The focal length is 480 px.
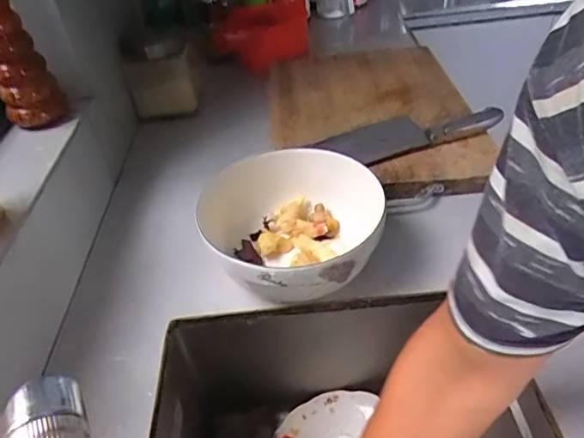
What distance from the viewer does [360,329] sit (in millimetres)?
574

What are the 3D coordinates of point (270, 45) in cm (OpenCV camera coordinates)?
(-4.8, -37.9, 104.9)

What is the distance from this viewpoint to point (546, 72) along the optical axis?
23.5 centimetres

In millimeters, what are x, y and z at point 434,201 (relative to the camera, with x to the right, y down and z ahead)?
(189, -23, 639)

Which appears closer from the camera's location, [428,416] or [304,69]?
[428,416]

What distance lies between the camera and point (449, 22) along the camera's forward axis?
131.7 centimetres

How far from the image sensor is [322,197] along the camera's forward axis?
60.9 centimetres

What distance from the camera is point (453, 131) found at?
0.69m

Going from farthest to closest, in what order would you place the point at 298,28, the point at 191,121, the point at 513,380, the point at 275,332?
the point at 298,28 > the point at 191,121 > the point at 275,332 > the point at 513,380

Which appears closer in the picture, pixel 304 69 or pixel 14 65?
pixel 14 65

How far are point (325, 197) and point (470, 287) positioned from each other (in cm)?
32.9

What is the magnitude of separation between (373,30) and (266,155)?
93.2 centimetres

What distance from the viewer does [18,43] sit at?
1.844 feet

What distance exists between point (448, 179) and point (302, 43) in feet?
2.29

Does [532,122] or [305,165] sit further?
[305,165]

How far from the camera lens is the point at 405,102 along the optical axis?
0.80 m

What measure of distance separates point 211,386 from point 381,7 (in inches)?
46.40

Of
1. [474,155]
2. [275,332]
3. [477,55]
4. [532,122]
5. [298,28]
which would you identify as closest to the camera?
[532,122]

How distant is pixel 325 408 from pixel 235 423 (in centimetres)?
11.6

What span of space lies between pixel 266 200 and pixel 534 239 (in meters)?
0.38

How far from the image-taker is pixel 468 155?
2.193 ft

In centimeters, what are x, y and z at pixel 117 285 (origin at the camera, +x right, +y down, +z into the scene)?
(-21.1, 8.0, 58.0)

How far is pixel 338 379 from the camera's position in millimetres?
617
